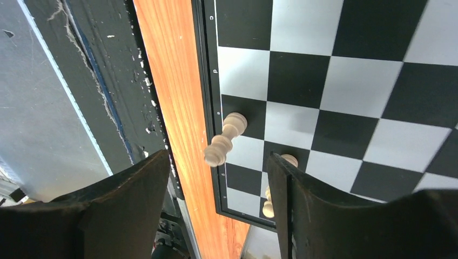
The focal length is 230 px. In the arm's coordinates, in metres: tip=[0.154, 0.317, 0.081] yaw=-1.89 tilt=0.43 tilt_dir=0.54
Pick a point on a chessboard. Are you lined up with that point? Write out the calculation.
Chessboard: pixel (336, 71)
Where the gripper would land: (218, 154)
Error right in the image ≈ 0.061 m
Error up in the image ≈ 0.049 m
Image right, in the arm's axes = (cos(yaw), sin(yaw)) = (cos(-1.89), sin(-1.89)) = (-0.314, -0.949)
Image up, in the arm's axes = (-sin(yaw), cos(yaw)) = (0.949, -0.314)
Move = error right × image right + error up × image up = 0.061 × (-0.314, -0.949) + 0.049 × (0.949, -0.314) = (0.027, -0.073) m
New position = tip + move = (0.154, 0.317) + (0.027, -0.073) = (0.181, 0.244) m
Length of the move = √(0.027² + (-0.073)²) = 0.078 m
Lined up (within 0.02 m)? 0.078 ≥ 0.02, so no
